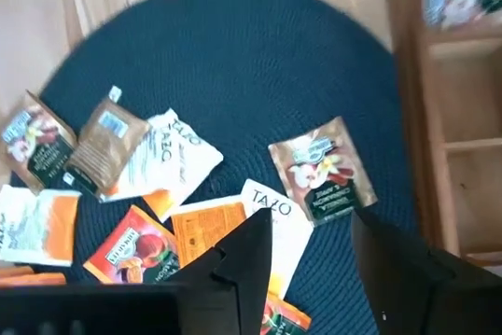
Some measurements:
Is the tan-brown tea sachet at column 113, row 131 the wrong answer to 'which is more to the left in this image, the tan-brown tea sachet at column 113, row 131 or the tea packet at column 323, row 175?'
No.
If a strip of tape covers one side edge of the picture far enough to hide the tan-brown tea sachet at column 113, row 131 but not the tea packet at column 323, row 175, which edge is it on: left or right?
Left.
